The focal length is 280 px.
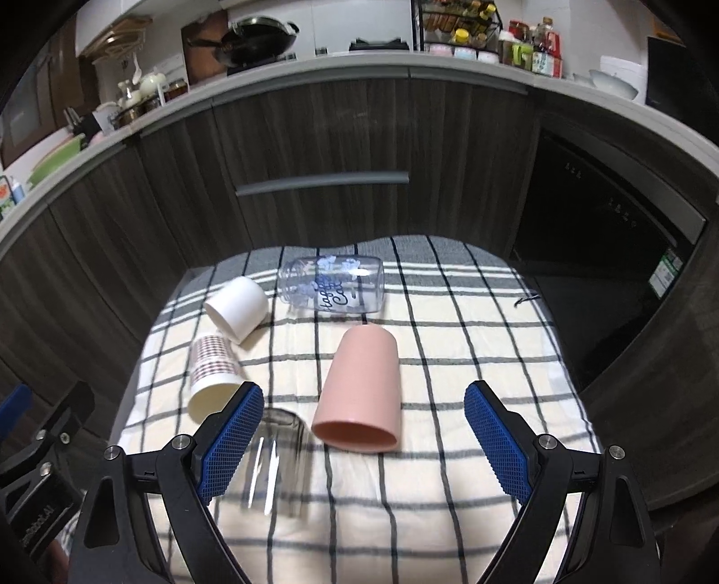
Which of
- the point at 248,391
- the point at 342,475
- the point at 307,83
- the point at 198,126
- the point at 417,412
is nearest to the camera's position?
the point at 248,391

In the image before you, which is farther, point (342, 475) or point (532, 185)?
point (532, 185)

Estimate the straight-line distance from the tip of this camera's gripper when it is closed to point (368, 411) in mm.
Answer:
81

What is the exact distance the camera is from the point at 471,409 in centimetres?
10.5

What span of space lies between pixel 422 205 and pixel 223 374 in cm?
83.9

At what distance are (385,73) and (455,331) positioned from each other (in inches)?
28.10

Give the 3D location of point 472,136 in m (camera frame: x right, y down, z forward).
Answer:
(0.334, -0.524, 0.677)

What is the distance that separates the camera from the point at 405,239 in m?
0.46

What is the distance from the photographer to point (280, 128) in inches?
26.98

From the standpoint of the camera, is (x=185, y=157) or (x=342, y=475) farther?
(x=185, y=157)

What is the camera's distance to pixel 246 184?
2.727 feet

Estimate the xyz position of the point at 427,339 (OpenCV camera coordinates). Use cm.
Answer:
(7.7, 3.7, 32.3)

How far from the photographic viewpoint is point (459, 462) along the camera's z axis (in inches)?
8.81

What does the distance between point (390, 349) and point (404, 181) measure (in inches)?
28.60

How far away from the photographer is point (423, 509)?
197 mm

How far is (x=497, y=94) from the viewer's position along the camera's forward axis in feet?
1.81

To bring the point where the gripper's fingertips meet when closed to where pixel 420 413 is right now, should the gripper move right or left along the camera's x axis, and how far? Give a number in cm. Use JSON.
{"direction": "right", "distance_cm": 5.8}

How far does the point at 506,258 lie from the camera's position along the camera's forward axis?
99.2cm

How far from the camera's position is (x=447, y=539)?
17.3cm

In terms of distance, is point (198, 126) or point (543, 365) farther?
point (198, 126)

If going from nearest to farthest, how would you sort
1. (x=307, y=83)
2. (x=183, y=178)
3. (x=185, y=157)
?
(x=307, y=83)
(x=185, y=157)
(x=183, y=178)

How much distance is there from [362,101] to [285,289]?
2.122 feet

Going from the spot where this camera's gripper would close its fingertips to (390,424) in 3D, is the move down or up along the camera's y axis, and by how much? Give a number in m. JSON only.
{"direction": "down", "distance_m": 0.053}

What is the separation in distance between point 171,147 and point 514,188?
121.7cm

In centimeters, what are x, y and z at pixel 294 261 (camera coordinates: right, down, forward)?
(-8.7, -6.0, 33.7)

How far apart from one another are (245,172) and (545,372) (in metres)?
0.97

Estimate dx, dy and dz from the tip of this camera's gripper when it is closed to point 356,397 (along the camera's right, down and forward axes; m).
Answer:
(-0.006, 0.032, 0.078)
